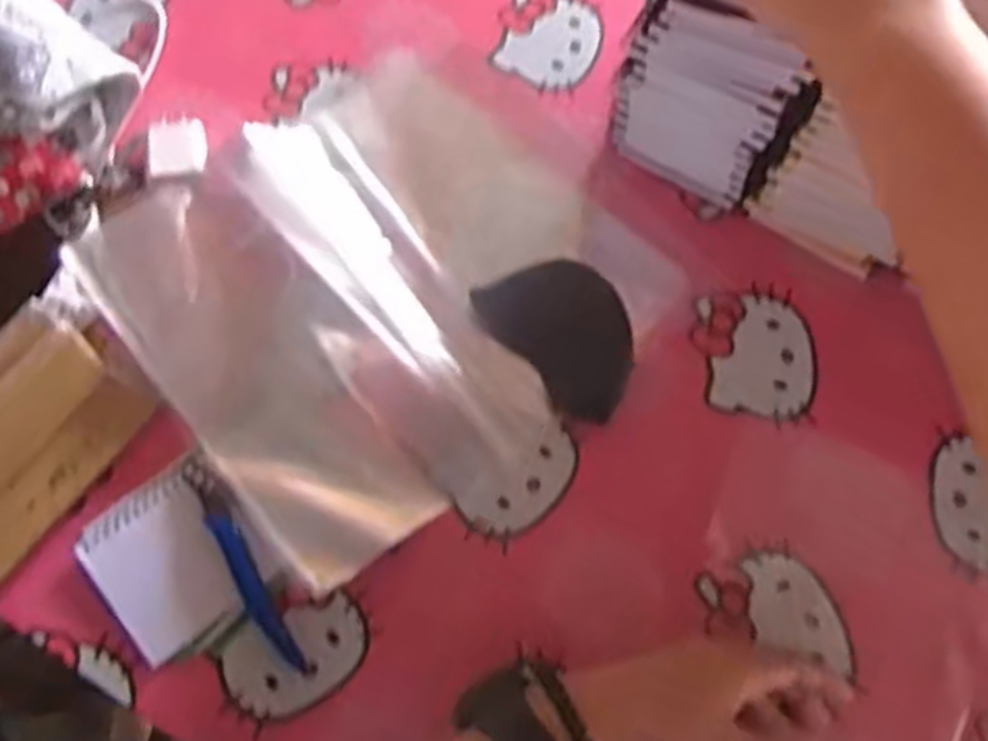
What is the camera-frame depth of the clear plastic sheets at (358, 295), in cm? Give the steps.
Edge pixels: (199, 445), (576, 179)
Real size across the line of sight ≈ 28.1 cm
Apparent size = √((576 - 199)² + (445 - 179)²) = 461 px
Focal length ≈ 1000 px
Depth = focal length × real size / apparent size = 1000 × 28.1 / 461 = 61.0 cm
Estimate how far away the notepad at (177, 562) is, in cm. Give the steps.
Edge pixels: (169, 466), (306, 672)
Real size across the line of sight ≈ 13.6 cm
Apparent size = √((306 - 169)² + (672 - 466)²) = 247 px
Depth = focal length × real size / apparent size = 1000 × 13.6 / 247 = 55.1 cm
